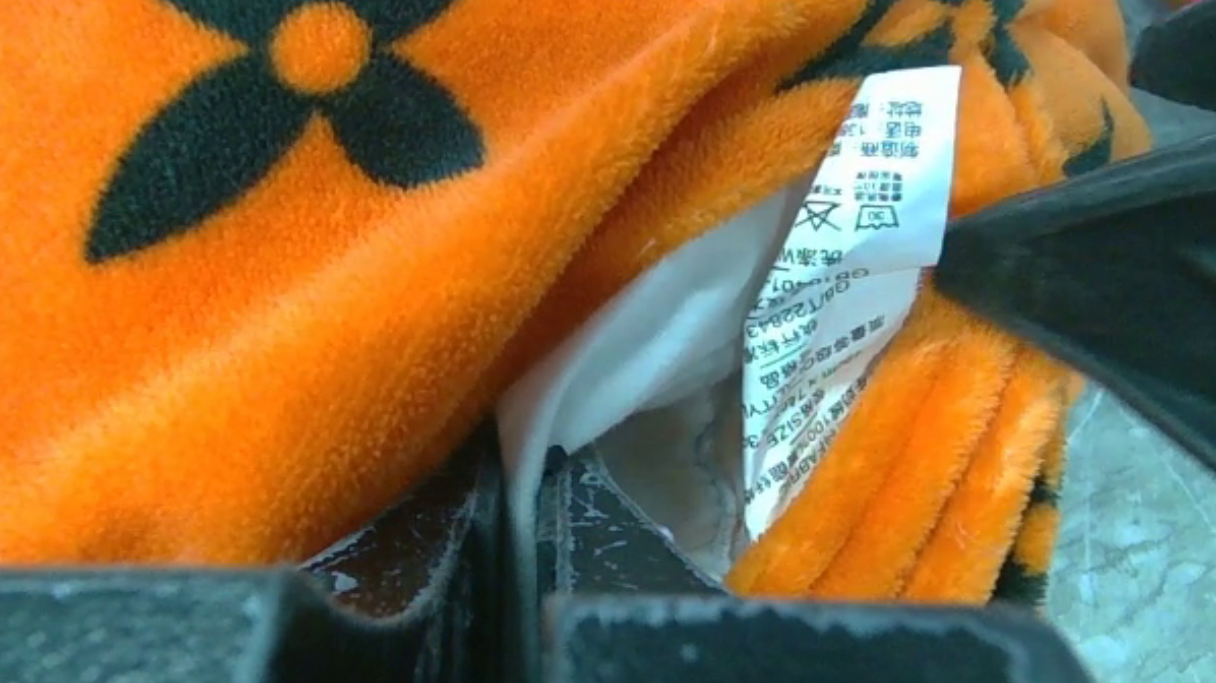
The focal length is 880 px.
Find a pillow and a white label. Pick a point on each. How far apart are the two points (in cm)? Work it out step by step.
Pillow: at (637, 344), depth ≈ 11.5 cm
White label: at (881, 190), depth ≈ 12.3 cm
Offset in the image plane ≈ 4.1 cm
Depth offset = 12.3 - 11.5 = 0.8 cm
Straight-line distance = √(offset in the image plane² + depth offset²) = √(4.1² + 0.8²) = 4.2 cm
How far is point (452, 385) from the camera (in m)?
0.10
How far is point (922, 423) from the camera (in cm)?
13.3
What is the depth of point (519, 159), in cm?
10.1
